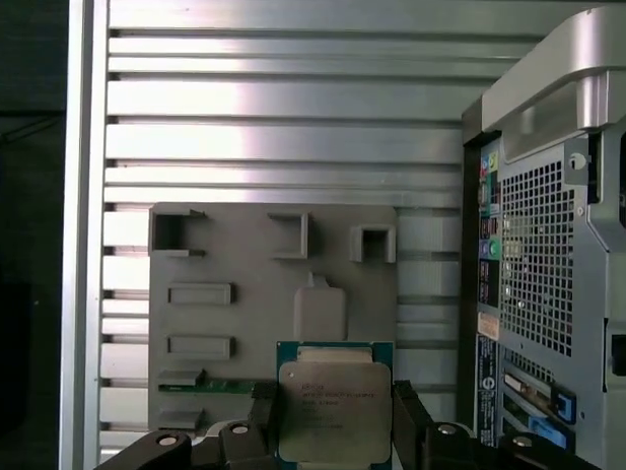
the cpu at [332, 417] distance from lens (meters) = 0.150
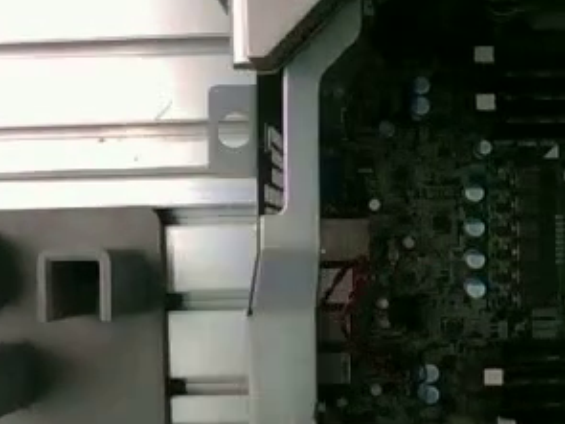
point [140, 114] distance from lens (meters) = 0.368
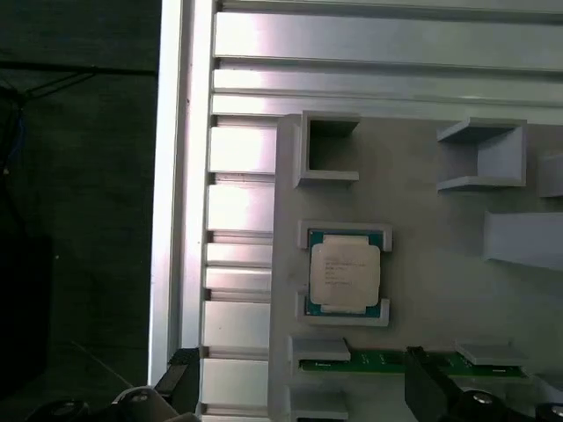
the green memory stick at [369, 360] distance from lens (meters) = 0.220
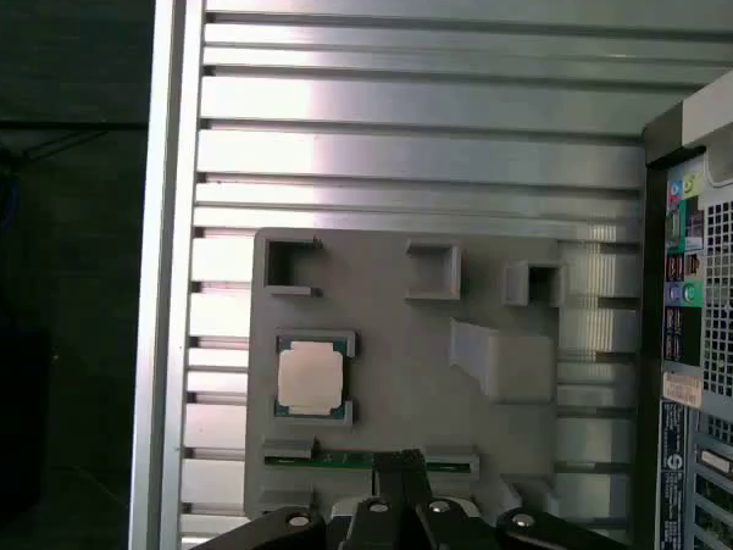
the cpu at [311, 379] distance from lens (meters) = 0.326
